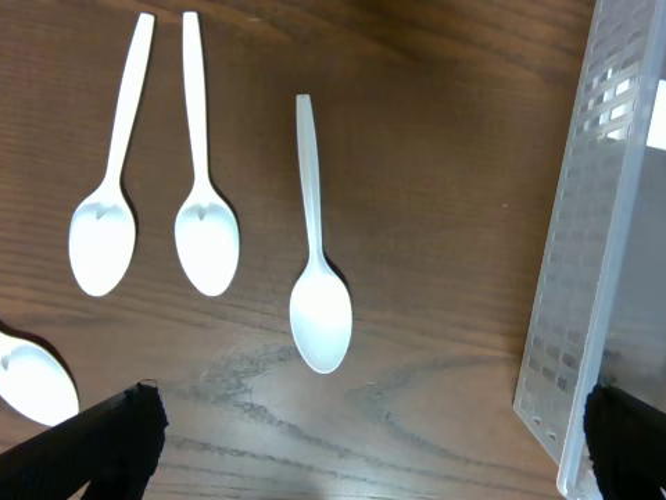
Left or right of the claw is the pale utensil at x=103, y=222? I'm going with left.
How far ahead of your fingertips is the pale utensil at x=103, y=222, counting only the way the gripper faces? About 17.4 cm.
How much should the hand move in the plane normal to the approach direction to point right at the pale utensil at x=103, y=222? Shift 15.8 cm left and 2.9 cm down.
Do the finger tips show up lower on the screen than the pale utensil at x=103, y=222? Yes.
